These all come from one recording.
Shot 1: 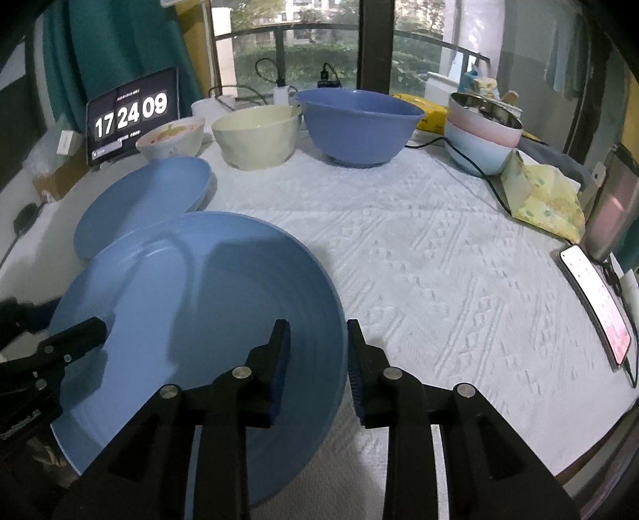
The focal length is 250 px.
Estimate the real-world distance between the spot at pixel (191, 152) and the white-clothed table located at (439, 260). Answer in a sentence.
The spot at pixel (191, 152) and the white-clothed table located at (439, 260) are 358 mm apart.
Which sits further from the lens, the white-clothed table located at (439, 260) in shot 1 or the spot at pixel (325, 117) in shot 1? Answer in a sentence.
Depth comparison of the spot at pixel (325, 117) in shot 1 and the white-clothed table located at (439, 260) in shot 1: the farther is the spot at pixel (325, 117) in shot 1.
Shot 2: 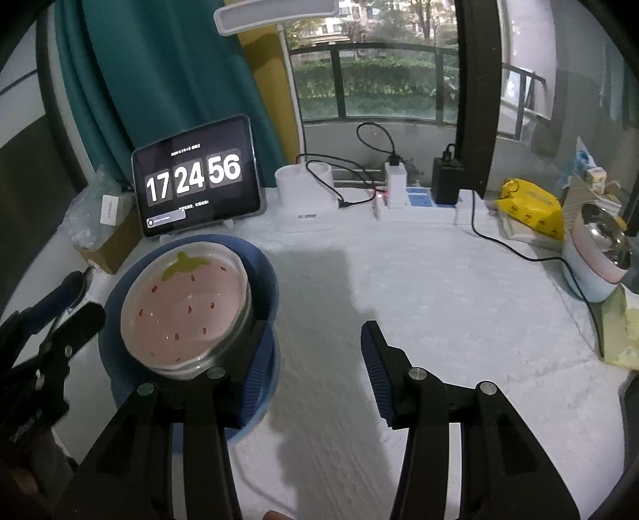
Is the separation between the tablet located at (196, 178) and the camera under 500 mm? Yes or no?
Yes
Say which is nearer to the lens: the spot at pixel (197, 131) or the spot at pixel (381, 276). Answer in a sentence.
Between the spot at pixel (197, 131) and the spot at pixel (381, 276), the lens is nearest to the spot at pixel (381, 276).
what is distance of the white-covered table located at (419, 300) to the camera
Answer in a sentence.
The distance from the camera to the white-covered table located at (419, 300) is 259 mm.
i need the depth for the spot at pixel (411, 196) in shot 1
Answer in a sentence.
The spot at pixel (411, 196) in shot 1 is at a depth of 249 mm.
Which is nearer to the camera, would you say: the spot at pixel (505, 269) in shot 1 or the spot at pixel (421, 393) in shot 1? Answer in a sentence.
Looking at the spot at pixel (505, 269) in shot 1 and the spot at pixel (421, 393) in shot 1, the camera sits closer to the spot at pixel (421, 393) in shot 1.
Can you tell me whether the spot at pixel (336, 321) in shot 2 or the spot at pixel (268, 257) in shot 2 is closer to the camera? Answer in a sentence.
For the spot at pixel (336, 321) in shot 2 versus the spot at pixel (268, 257) in shot 2, closer to the camera is the spot at pixel (336, 321) in shot 2.
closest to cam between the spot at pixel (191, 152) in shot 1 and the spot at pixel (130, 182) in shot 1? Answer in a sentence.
Of the spot at pixel (191, 152) in shot 1 and the spot at pixel (130, 182) in shot 1, the shallower in depth is the spot at pixel (130, 182) in shot 1.
